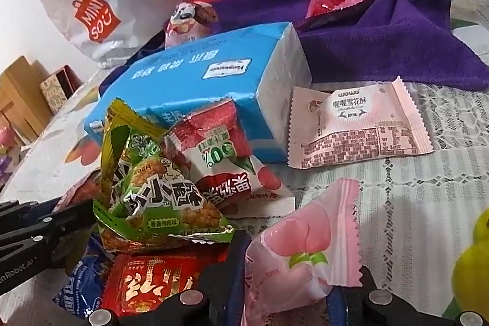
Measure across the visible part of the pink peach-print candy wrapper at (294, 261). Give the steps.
Actual span ≈ 3.1 cm
Edge pixels: (273, 224), (317, 301)
Span in pixels = √((317 − 273)² + (301 − 224)²) = 89 px
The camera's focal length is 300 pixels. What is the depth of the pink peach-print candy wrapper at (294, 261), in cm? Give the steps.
Distance = focal length × actual span / span in pixels = 300 × 3.1 / 89 = 10.4 cm
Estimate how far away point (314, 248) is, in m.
0.101
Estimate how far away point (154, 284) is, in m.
0.113
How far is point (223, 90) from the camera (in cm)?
14.7
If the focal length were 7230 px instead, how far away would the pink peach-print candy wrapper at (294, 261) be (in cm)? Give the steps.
Distance = focal length × actual span / span in pixels = 7230 × 3.1 / 89 = 251.8 cm
